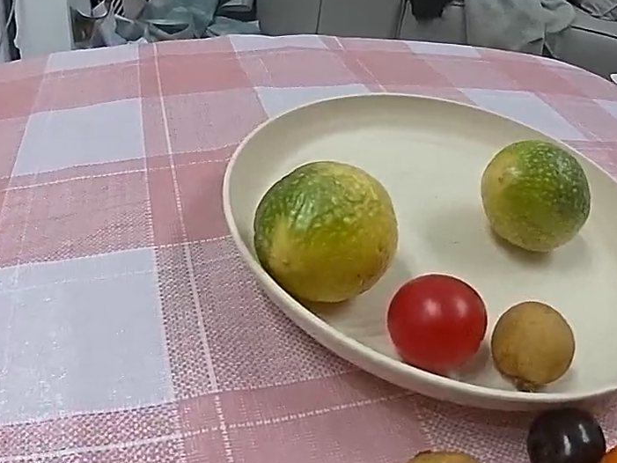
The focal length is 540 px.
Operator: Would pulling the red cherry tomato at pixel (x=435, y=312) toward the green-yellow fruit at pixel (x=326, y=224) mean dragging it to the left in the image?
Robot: yes
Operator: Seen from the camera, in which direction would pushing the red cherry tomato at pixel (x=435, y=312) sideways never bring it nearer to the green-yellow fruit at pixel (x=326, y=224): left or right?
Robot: right
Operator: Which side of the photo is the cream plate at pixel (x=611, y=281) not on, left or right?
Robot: left
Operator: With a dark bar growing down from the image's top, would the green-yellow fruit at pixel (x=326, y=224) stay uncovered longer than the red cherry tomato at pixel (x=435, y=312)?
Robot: no
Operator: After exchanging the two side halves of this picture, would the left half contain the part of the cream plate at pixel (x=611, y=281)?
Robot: yes
